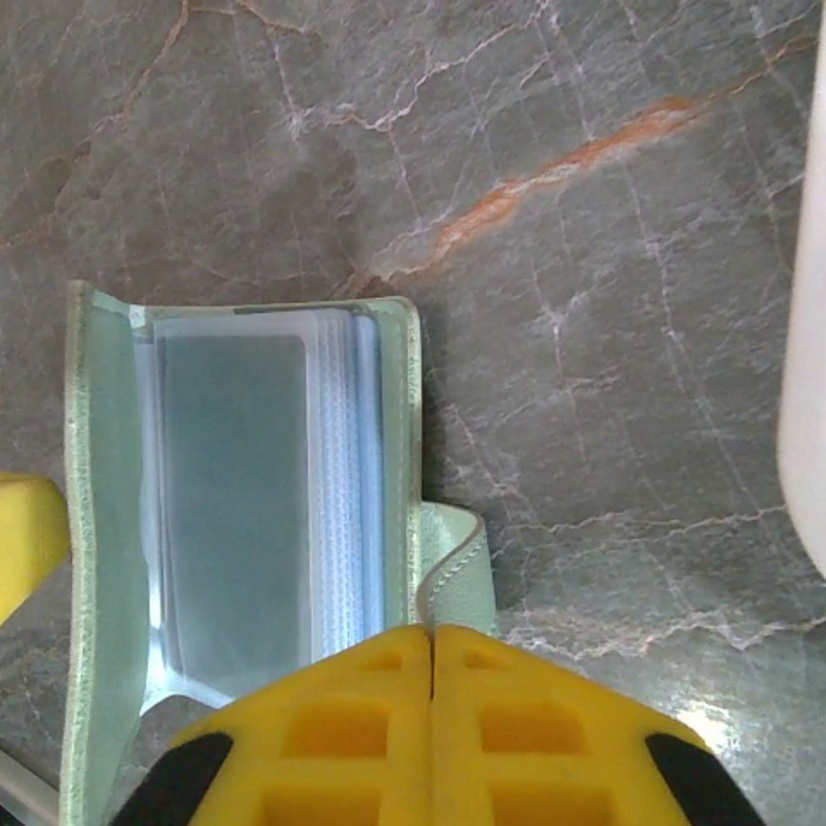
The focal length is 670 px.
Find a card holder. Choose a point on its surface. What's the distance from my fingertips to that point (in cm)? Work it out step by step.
Where the fingertips would meet: at (439, 660), depth ≈ 9.3 cm
Card holder: at (255, 529), depth ≈ 14.5 cm
Forward = object depth − fingertip depth = 14.5 − 9.3 = 5.2 cm
Right of the fingertips ≈ -4.0 cm
Down from the fingertips ≈ -0.9 cm
Distance = √(forward² + right² + down²) = √(5.2² + (-4.0)² + (-0.9)²) = 6.6 cm
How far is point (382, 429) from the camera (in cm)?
13.4
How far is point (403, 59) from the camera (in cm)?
13.6
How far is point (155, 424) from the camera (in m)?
0.15
